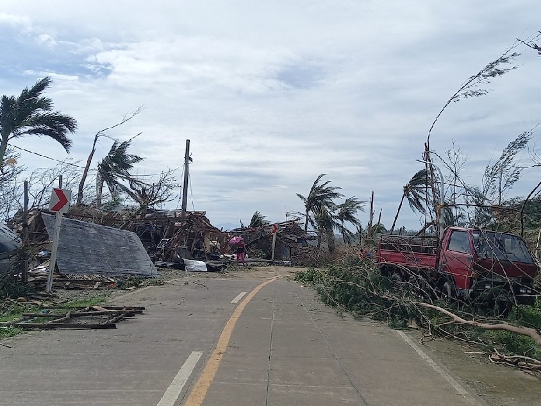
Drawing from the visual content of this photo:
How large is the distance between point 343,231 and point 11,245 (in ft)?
86.1

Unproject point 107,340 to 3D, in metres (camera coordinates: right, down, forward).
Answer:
(-2.45, 2.06, 8.24)

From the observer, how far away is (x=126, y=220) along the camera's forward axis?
83.4 ft

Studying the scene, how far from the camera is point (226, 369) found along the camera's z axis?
6619 mm

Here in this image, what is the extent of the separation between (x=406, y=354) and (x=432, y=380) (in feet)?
5.06

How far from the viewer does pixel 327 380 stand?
6373 millimetres

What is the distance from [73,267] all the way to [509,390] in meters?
13.6

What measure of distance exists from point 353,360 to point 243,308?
16.3 feet

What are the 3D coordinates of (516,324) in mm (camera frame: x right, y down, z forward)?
(4220, 2080, 9243)

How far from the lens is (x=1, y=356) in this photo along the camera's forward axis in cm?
707

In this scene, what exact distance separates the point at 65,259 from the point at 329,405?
13118 millimetres

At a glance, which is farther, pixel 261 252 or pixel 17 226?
pixel 261 252

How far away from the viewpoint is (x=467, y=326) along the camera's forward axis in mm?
9371

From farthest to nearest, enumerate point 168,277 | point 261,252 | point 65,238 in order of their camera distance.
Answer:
point 261,252
point 168,277
point 65,238

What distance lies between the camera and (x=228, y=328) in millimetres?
9472

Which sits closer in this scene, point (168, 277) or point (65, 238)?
point (65, 238)

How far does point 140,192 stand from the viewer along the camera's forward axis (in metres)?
30.2

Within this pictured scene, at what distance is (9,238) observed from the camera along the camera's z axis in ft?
49.3

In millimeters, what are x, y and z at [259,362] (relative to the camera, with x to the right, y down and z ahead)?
(-145, 2073, 7095)

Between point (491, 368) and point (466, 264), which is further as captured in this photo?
point (466, 264)

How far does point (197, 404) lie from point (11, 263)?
9.56 meters

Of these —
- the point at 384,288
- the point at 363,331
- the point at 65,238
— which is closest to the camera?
the point at 363,331

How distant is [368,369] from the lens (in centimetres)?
694
